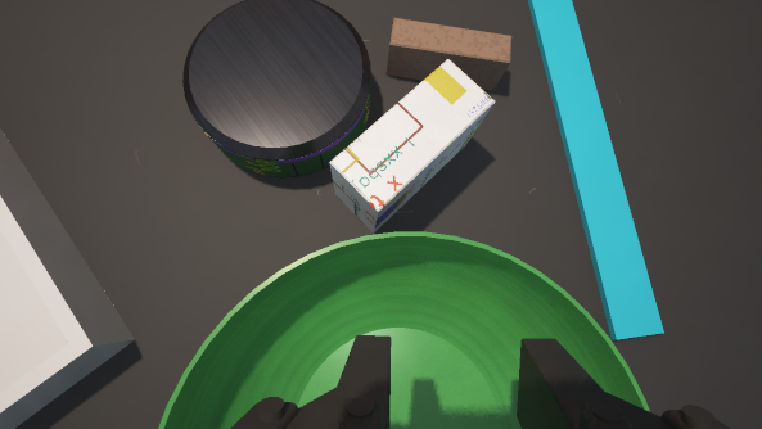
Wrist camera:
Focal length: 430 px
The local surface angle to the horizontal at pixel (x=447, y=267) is 63°.
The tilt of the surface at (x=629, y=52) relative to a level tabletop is 0°.
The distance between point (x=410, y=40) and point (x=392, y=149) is 69 millimetres.
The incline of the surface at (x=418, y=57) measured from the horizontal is 90°.
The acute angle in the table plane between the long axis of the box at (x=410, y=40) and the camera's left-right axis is 8°.
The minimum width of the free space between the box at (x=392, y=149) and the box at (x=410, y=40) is 17 millimetres.
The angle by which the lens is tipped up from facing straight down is 12°.
